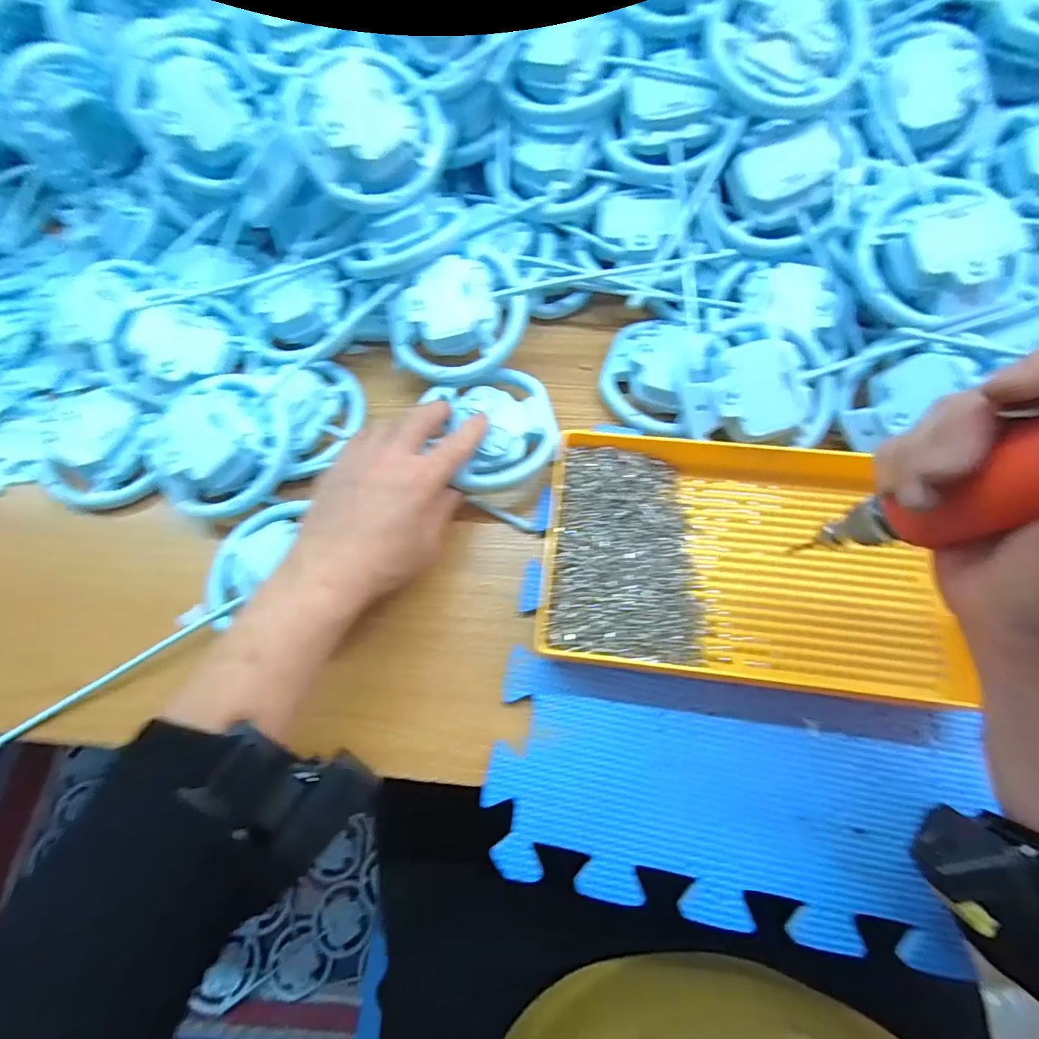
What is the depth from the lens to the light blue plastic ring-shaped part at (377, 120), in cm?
34.6
